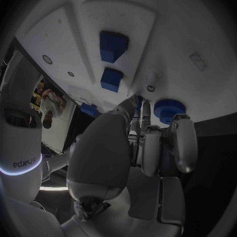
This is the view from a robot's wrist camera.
[request] What's the as-the-crow-flies distance from the blue gear at (169,110) to the surface at (175,95)? Tell me briefly.
[reply] Somewhere around 0.026 metres.
[request] How far away from the viewer does the surface at (129,67) sit? Tell me briefly.
[reply] It's roughly 0.072 metres from the lens.
[request] By how much does the camera's distance to the surface at (64,156) exceed its distance to the blue gear at (169,110)? Tell me briefly.
[reply] by 0.362 metres
[request] Let me know the depth of the surface at (161,77). Tell me briefly.
[reply] 0.075 metres, roughly.
